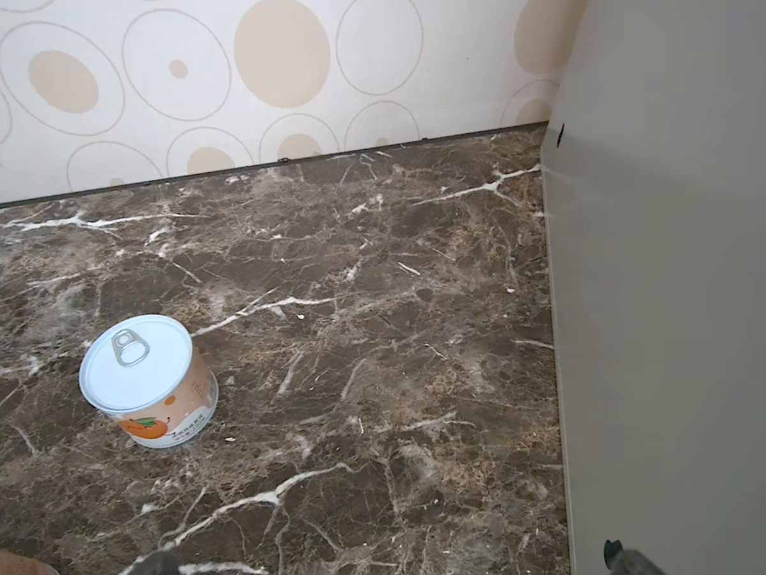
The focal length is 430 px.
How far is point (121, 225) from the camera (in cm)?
46.6
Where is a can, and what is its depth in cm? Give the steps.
Position in the image: (144, 374)
Opposite edges: (113, 326), (181, 441)
Size in the image = √((181 − 113)² + (441 − 326)²) = 134 px
Physical size ≈ 9.5 cm
Distance from the camera = focal length × physical size ÷ size in the image = 430 × 9.5 ÷ 134 = 30.5 cm
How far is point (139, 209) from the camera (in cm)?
47.9
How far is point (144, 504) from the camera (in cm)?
31.4
